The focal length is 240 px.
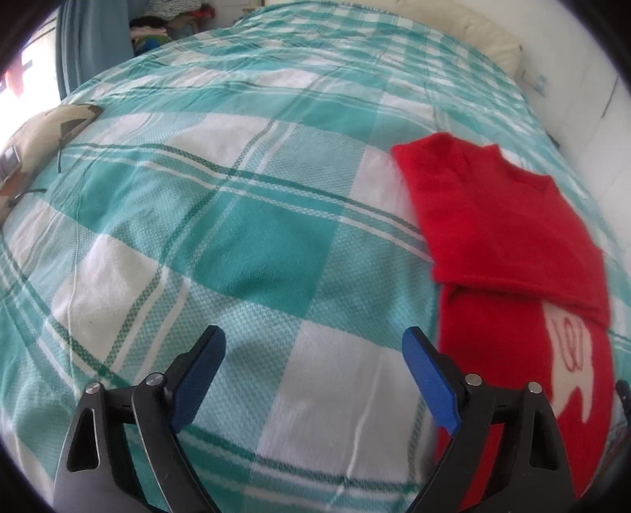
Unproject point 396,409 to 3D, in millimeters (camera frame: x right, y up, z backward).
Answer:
(41, -72, -98)

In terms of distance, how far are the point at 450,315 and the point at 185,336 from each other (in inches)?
5.86

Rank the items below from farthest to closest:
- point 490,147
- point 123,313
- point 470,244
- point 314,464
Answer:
1. point 490,147
2. point 470,244
3. point 123,313
4. point 314,464

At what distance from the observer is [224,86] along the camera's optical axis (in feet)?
0.82

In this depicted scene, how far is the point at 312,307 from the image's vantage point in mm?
123

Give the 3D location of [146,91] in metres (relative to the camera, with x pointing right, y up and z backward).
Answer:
(-0.282, 0.290, -0.264)

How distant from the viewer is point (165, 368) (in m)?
0.10

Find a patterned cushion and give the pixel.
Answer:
(43, 130)

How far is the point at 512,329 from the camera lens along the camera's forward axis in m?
0.12

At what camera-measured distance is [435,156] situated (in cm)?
19.2

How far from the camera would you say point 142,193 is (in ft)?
0.49

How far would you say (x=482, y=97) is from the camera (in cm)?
52.0

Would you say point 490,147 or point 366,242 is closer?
point 366,242

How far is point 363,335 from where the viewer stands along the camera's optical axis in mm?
117

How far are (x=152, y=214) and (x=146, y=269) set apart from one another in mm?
44

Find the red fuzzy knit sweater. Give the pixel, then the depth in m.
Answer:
(493, 221), 0.163 m

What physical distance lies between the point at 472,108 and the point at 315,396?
0.61 metres

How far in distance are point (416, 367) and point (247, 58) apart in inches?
20.79

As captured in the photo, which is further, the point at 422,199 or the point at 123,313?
the point at 422,199
